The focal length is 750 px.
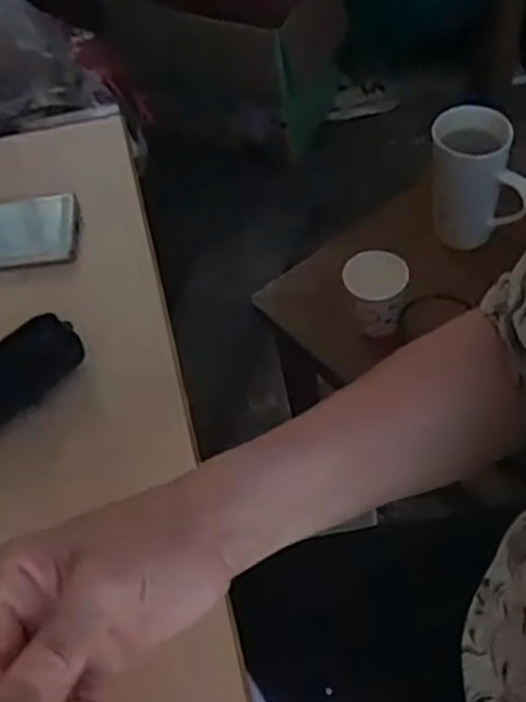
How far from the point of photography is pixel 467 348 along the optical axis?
1.356 feet

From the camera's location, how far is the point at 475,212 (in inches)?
36.32

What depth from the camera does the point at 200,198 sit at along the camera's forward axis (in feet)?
5.379

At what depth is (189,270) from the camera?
65.82 inches

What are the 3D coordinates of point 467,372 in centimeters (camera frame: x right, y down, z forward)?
(11.3, 1.2, 40.3)

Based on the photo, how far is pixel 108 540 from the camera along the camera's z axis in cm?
32.8

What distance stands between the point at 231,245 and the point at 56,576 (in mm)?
1423

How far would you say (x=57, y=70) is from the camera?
44.06 inches

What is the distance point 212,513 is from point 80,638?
0.081 meters

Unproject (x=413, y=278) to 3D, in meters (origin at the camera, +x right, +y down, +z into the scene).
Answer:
(0.170, -0.078, 0.837)

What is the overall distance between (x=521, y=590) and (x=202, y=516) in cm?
17.8

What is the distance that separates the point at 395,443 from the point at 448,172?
0.597 metres

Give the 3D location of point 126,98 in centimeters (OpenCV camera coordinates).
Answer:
(-19.6, -37.8, 127.9)

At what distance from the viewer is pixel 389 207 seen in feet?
3.221

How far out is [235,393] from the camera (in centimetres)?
133.7

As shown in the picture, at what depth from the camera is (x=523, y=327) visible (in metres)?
0.381

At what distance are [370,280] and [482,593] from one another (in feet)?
1.281
